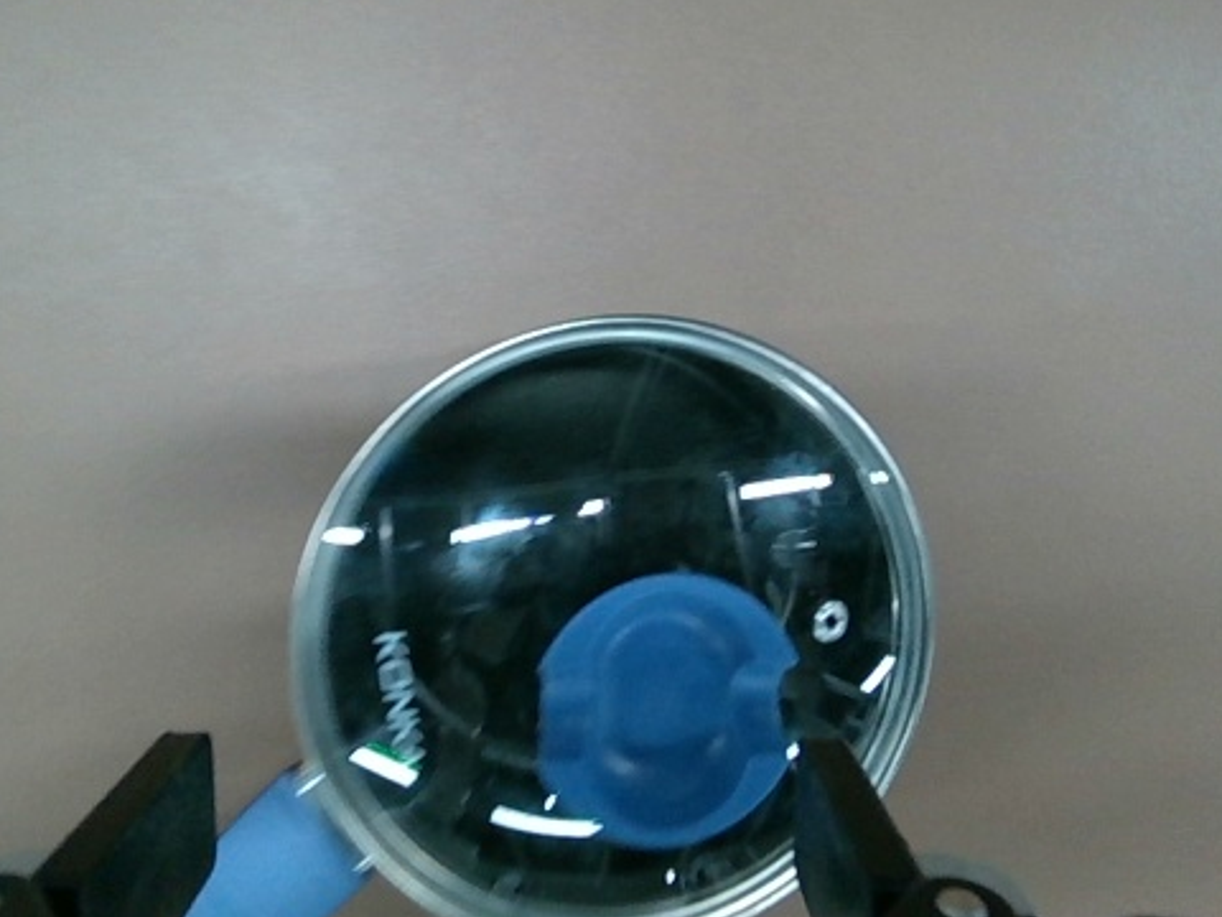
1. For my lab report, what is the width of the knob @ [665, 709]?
5.2 centimetres.
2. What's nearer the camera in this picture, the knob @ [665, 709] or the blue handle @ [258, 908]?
The knob.
